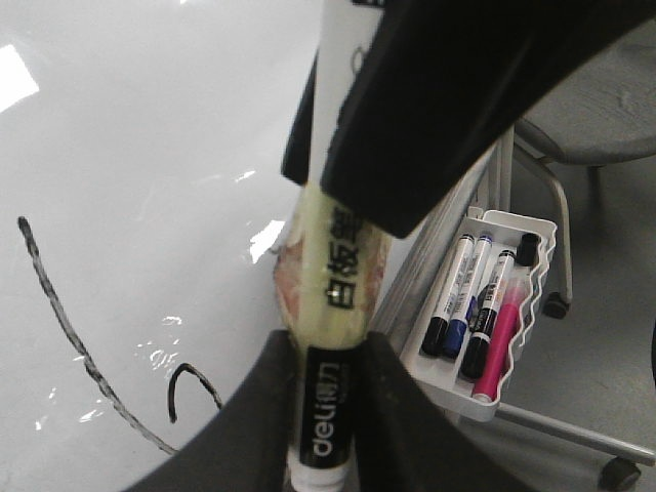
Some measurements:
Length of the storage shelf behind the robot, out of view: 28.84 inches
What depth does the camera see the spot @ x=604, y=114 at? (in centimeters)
97.0 cm
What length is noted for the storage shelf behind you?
The storage shelf's length is noted as 28.84 inches.
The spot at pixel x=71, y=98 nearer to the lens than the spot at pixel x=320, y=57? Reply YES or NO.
NO
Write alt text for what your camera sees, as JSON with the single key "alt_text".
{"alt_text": "A gripper holds a deli marker in front of a whiteboard with pen strokes on it, beside a tray of markers."}
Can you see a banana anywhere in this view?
No, there isn't one.
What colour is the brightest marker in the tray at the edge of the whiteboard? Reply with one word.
Pink
